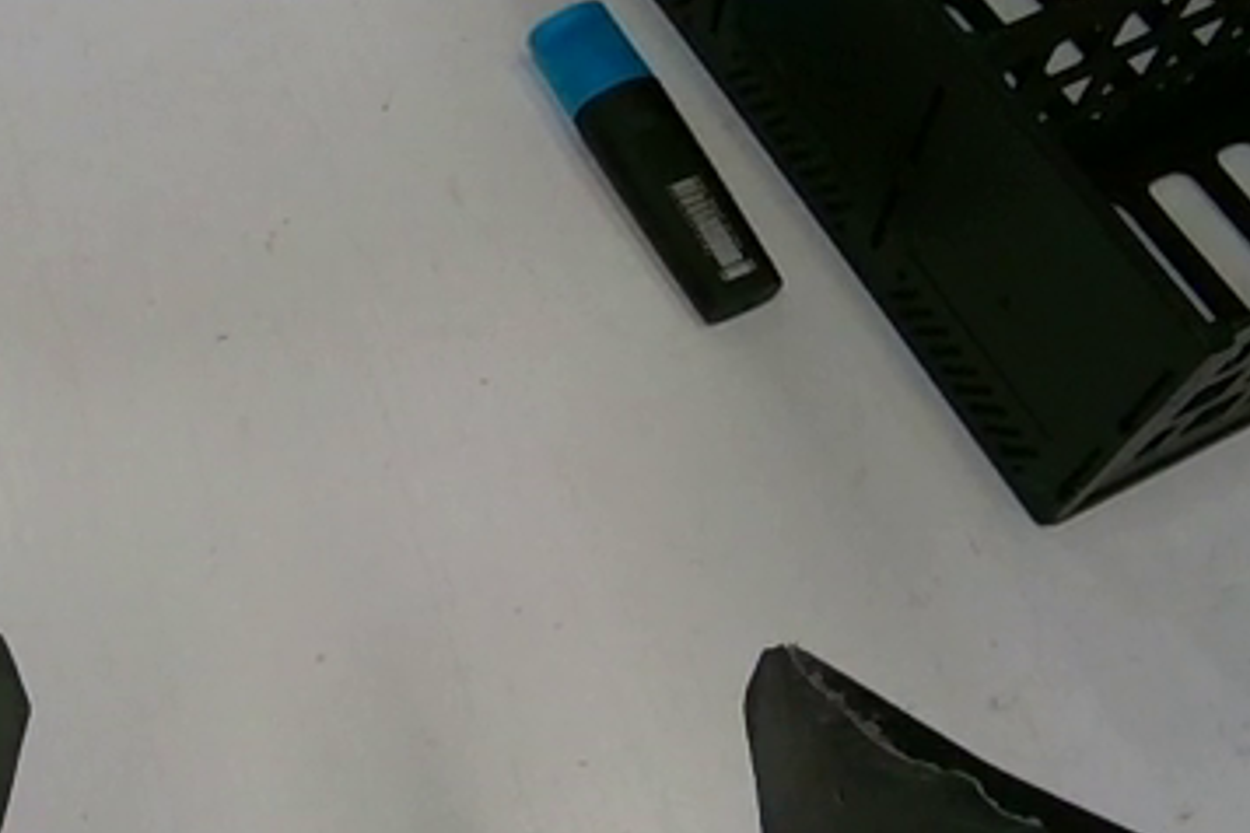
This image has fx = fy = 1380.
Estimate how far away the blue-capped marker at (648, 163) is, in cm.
38.2
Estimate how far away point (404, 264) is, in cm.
38.1
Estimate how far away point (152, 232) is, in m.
0.388
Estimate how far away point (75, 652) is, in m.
0.339
